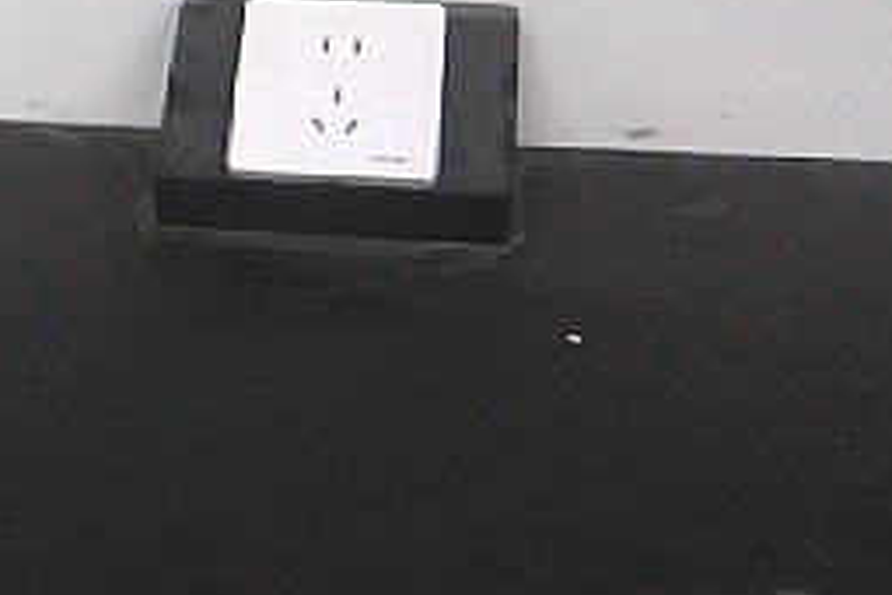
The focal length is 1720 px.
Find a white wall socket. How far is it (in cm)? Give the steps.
Pixel: (341, 78)
Edges: (236, 83), (442, 96)
Span in the image = √((442 − 236)² + (96 − 83)²) = 206 px
Actual span ≈ 8.5 cm
Depth = focal length × actual span / span in the image = 1720 × 8.5 / 206 = 71.0 cm
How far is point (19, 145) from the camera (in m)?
0.78
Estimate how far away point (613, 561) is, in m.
0.54
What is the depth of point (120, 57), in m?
0.77
